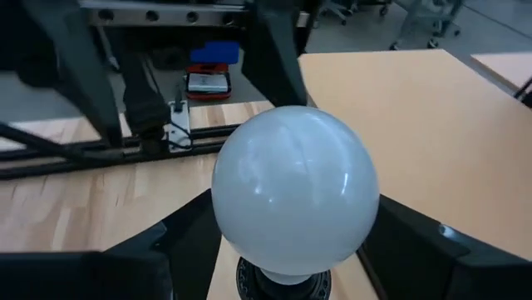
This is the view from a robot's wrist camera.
Which vertical way does the arm shift, in its camera's picture, to aim straight at the globe? Reply in plain English.
=> Looks like up.
